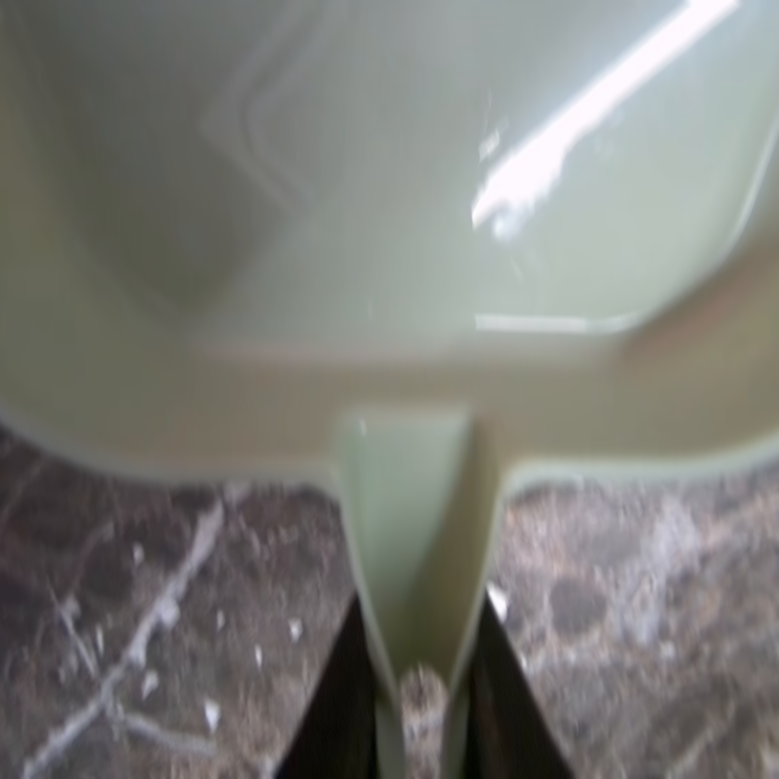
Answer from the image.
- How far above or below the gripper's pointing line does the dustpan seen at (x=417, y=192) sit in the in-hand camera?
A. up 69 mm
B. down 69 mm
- A
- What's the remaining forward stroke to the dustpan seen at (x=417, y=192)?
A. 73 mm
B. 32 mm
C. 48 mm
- C
